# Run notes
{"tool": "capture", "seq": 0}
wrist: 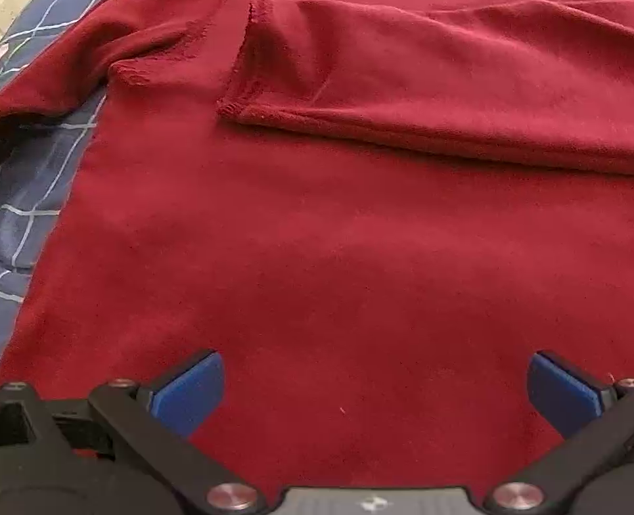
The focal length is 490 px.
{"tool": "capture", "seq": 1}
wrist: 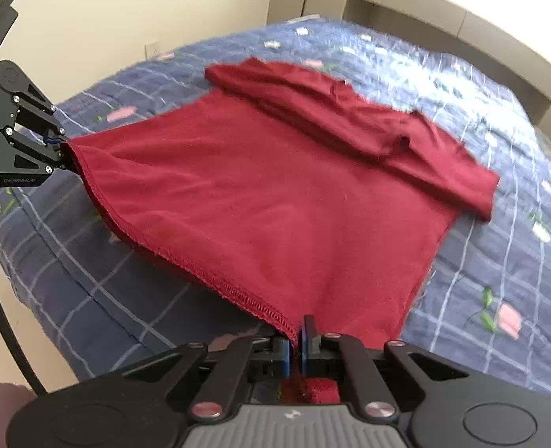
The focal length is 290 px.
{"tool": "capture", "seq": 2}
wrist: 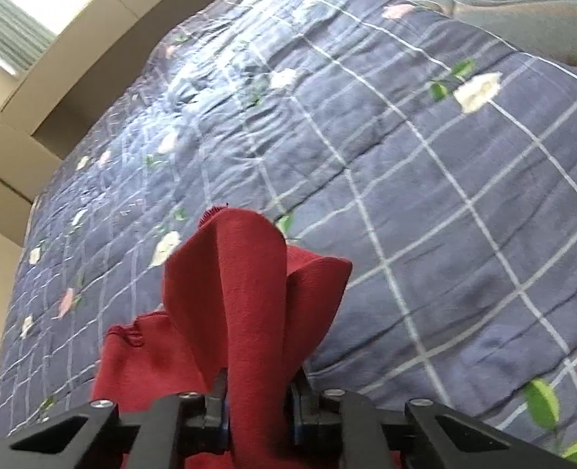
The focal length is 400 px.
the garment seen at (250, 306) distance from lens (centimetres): 11.5
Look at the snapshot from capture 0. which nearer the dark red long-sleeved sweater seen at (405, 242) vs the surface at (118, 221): dark red long-sleeved sweater seen at (405, 242)
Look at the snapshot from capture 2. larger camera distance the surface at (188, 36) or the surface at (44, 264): surface at (188, 36)
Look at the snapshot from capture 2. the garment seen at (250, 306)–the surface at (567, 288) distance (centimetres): 17.2
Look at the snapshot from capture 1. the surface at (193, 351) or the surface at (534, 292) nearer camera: surface at (193, 351)
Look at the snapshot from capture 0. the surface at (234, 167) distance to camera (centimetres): 22.8
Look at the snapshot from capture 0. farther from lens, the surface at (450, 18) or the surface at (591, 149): surface at (450, 18)
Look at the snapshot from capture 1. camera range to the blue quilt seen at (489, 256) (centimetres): 28.8
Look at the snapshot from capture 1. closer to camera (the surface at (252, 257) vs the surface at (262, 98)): surface at (252, 257)
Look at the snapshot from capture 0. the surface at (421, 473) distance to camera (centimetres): 14.9
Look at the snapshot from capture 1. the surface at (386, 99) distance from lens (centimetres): 54.1
